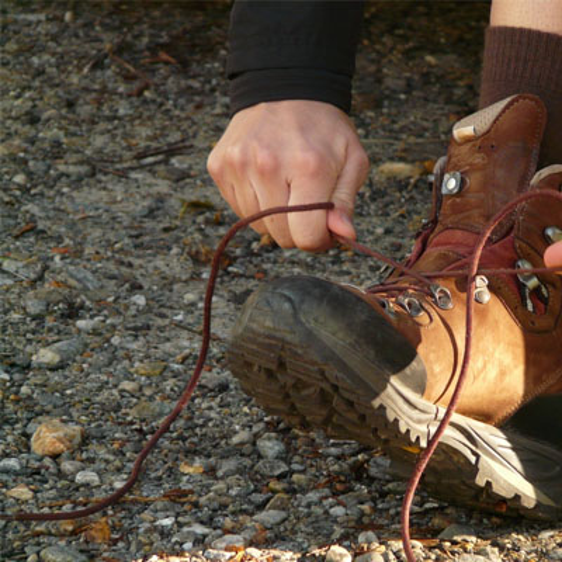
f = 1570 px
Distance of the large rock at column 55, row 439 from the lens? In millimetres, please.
1156 millimeters
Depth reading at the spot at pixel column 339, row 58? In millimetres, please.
1125 millimeters
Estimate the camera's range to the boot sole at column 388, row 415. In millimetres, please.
1015 millimeters
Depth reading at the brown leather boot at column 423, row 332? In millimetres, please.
1070 millimeters
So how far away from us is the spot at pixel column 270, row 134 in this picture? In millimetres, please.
1086 millimeters
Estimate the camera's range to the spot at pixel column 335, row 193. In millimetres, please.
1108 millimeters
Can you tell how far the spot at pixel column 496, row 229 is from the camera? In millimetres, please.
1145 millimeters
